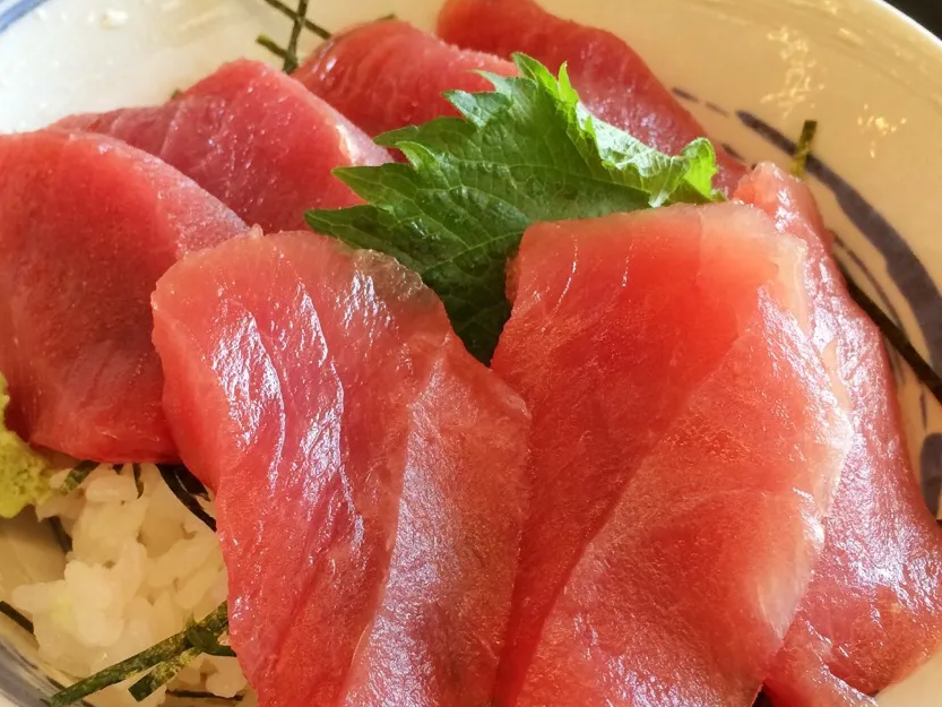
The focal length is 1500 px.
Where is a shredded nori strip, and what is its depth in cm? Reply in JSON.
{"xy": [145, 662], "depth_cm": 20.8}
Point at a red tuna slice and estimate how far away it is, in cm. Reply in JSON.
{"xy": [663, 522], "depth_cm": 19.2}
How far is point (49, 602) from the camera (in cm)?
21.3
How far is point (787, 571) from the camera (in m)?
0.186
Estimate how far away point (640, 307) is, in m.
0.203
